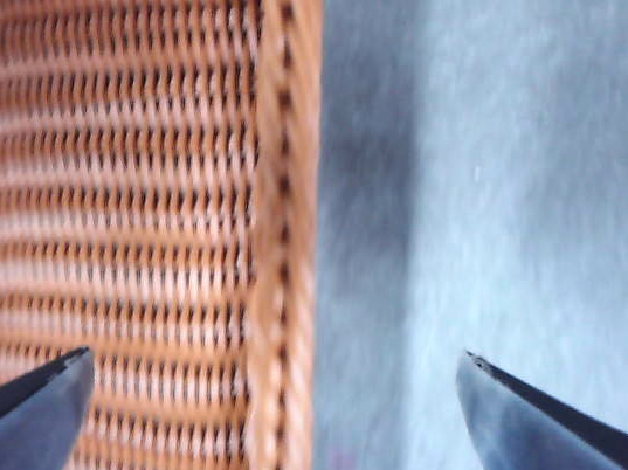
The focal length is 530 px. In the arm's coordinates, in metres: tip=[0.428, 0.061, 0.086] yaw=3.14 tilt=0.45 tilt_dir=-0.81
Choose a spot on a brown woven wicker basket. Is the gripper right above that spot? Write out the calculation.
Brown woven wicker basket: pixel (111, 136)
Where the gripper would land: (340, 323)
Offset right in the image ≈ -0.091 m
Offset up in the image ≈ 0.071 m
Image right, in the arm's axes = (cos(yaw), sin(yaw)) = (cos(3.14), sin(3.14)) = (-1.000, 0.002)
Image up, in the arm's axes = (-sin(yaw), cos(yaw)) = (-0.002, -1.000)
Move = offset right · image right + offset up · image up = -0.091 · (-1.000, 0.002) + 0.071 · (-0.002, -1.000) = (0.091, -0.071) m
Target = tip + move = (0.428, 0.061) + (0.091, -0.071) = (0.519, -0.010) m
Length of the move = √(0.091² + (-0.071)²) = 0.115 m
Lined up (within 0.02 m)? 0.115 ≥ 0.02, so no
